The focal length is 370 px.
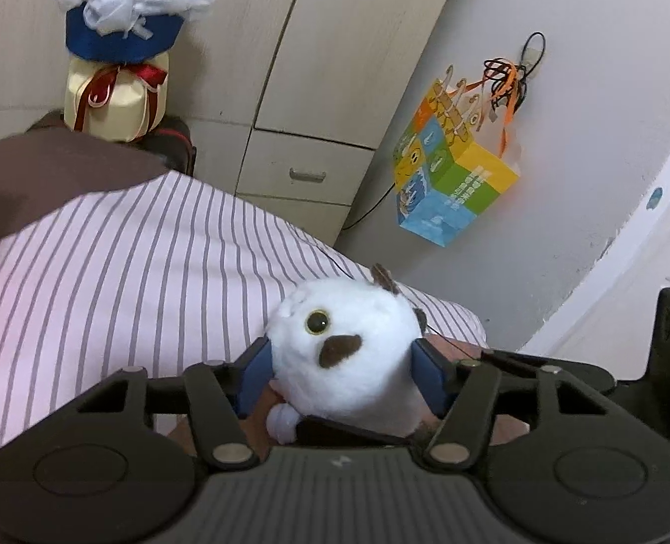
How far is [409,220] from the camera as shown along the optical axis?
598 millimetres

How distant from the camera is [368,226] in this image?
1.016 metres

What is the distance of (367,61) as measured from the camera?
75.0 centimetres

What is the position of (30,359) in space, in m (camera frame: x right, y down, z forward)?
(-0.144, 0.043, 0.128)

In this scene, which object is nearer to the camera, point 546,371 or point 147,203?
point 546,371

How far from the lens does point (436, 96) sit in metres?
0.613

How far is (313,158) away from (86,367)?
83.4cm

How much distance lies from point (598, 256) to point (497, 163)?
20.1 centimetres

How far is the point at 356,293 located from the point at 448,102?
0.540 metres

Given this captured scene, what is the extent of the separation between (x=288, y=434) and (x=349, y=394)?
3.5 centimetres

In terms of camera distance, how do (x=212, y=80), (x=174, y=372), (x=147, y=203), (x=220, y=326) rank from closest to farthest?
(x=174, y=372)
(x=220, y=326)
(x=147, y=203)
(x=212, y=80)

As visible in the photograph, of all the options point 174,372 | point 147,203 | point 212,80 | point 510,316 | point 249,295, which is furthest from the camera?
point 212,80

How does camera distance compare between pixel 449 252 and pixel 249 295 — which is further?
pixel 449 252

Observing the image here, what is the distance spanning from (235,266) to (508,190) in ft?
1.601

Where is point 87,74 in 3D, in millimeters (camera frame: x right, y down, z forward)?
(-380, -297, 413)

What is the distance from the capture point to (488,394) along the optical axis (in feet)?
0.277

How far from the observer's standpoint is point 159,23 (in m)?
0.385

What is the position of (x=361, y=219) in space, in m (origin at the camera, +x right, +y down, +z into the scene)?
(0.076, -0.151, 1.059)

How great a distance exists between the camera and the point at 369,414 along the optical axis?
14.6 centimetres

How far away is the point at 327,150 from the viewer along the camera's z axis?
898 mm

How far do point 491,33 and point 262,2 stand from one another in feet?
1.549

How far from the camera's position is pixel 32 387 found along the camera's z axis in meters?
0.120
